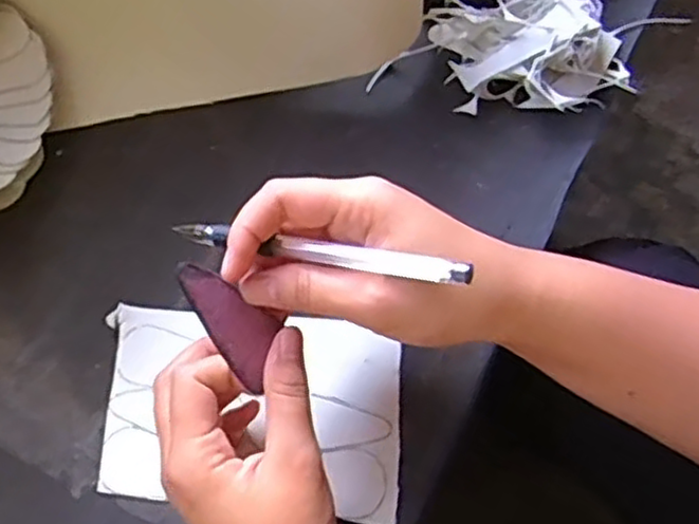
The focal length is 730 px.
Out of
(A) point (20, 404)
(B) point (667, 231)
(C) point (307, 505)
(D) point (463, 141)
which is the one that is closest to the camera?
(C) point (307, 505)

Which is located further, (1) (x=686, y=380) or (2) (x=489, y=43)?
(2) (x=489, y=43)

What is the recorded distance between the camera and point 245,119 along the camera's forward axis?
44.8 centimetres

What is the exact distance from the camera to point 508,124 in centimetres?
43.3

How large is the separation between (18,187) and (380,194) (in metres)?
0.25

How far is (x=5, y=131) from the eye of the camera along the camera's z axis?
0.42 meters

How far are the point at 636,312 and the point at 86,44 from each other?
0.35 metres

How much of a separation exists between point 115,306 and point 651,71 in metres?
0.80

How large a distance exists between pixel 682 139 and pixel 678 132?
0.01 meters

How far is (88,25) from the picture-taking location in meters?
0.44

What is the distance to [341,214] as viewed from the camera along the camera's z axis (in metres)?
0.29

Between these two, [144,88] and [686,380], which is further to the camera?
[144,88]

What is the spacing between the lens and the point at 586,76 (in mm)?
425

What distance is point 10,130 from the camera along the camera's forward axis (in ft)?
1.37

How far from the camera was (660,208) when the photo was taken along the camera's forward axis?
89.1 centimetres

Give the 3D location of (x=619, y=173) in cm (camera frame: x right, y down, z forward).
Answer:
(33.7, -11.0, 91.5)

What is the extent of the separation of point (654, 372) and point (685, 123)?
71.7cm

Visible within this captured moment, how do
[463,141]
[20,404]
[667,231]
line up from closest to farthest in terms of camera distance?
[20,404]
[463,141]
[667,231]

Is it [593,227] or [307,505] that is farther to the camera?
[593,227]

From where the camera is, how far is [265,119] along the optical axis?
0.44 metres

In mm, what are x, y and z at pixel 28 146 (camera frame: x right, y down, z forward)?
(-183, -66, 418)

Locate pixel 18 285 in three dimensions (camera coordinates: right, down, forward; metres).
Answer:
(-0.187, 0.013, 0.415)

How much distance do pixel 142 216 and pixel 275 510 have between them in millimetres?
211
